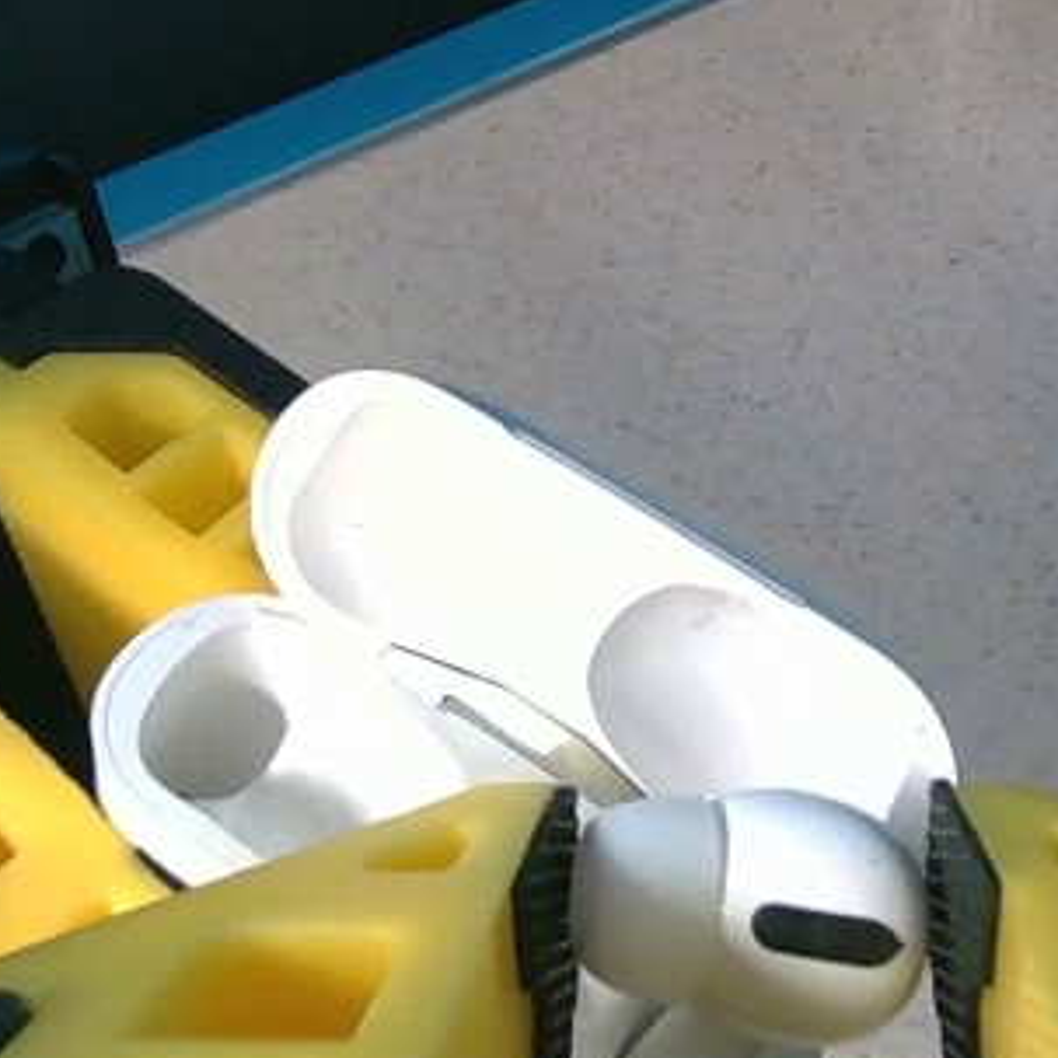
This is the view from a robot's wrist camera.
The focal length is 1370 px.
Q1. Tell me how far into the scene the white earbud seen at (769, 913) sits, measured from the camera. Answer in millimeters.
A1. The depth is 84 mm.

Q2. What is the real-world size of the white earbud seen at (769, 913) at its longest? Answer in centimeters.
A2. Approximately 2.2 cm.

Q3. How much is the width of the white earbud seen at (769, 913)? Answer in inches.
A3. I'd estimate 0.6 in.

